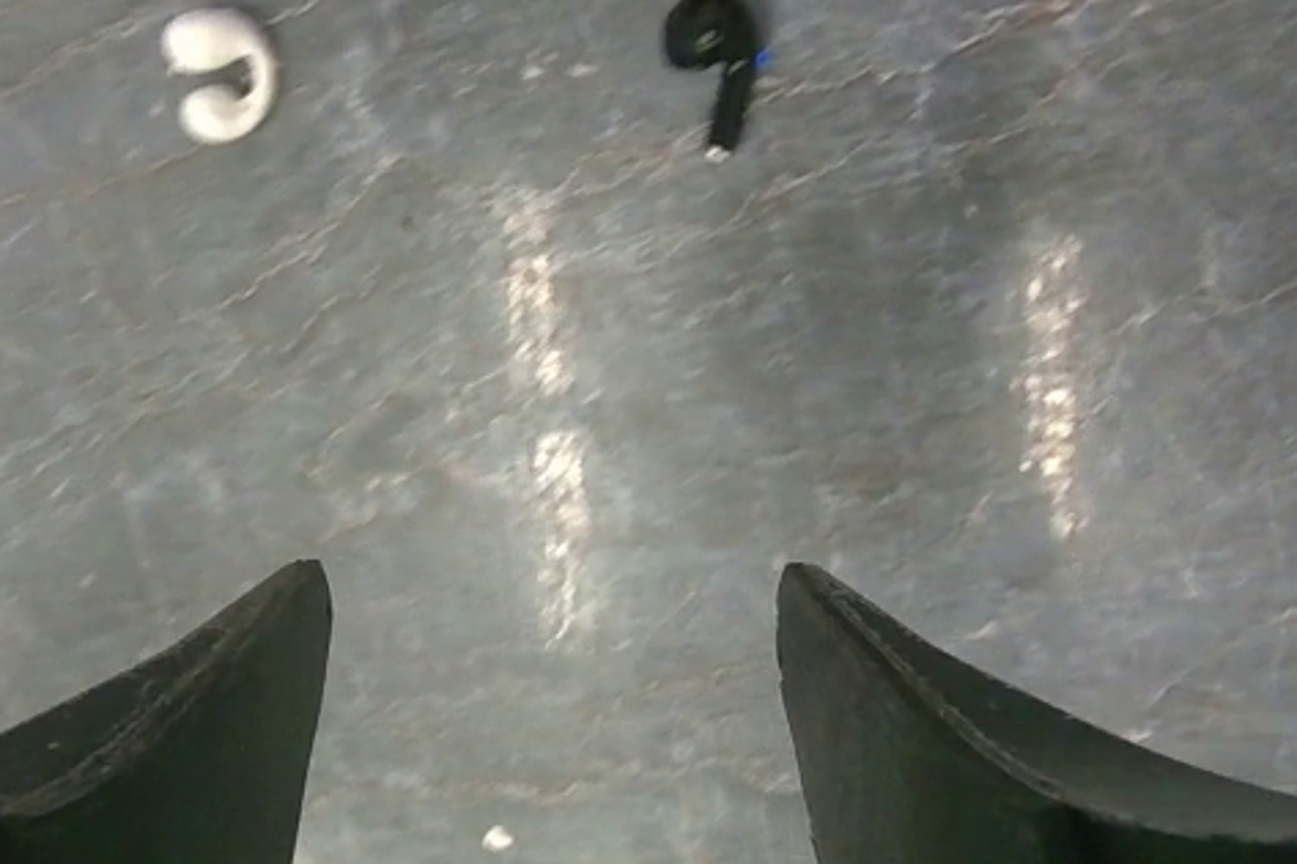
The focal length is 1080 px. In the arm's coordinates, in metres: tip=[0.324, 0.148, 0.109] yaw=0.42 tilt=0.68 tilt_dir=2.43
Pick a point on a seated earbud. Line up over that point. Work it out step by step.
Seated earbud: pixel (207, 39)
Spot straight below the gripper: (693, 431)
Error right in the picture ≈ -0.107 m
Error up in the picture ≈ 0.084 m
Picture right, in the arm's axes = (cos(yaw), sin(yaw)) = (cos(0.42), sin(0.42)) = (0.913, 0.408)
Picture up, in the arm's axes = (-sin(yaw), cos(yaw)) = (-0.408, 0.913)
Move = error right × picture right + error up × picture up = -0.107 × (0.913, 0.408) + 0.084 × (-0.408, 0.913) = (-0.132, 0.033) m
Target = tip + move = (0.324, 0.148) + (-0.132, 0.033) = (0.192, 0.181) m
Distance to move = √((-0.132)² + 0.033²) = 0.136 m
Lined up to begin with (within 0.02 m)? 0.136 ≥ 0.02, so no
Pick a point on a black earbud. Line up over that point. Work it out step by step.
Black earbud: pixel (708, 28)
Spot straight below the gripper: (693, 431)
Error right in the picture ≈ 0.002 m
Error up in the picture ≈ 0.082 m
Picture right, in the arm's axes = (cos(yaw), sin(yaw)) = (cos(0.42), sin(0.42)) = (0.913, 0.408)
Picture up, in the arm's axes = (-sin(yaw), cos(yaw)) = (-0.408, 0.913)
Move = error right × picture right + error up × picture up = 0.002 × (0.913, 0.408) + 0.082 × (-0.408, 0.913) = (-0.032, 0.076) m
Target = tip + move = (0.324, 0.148) + (-0.032, 0.076) = (0.292, 0.224) m
Distance to move = √((-0.032)² + 0.076²) = 0.082 m
Lined up to begin with (within 0.02 m)? 0.082 ≥ 0.02, so no
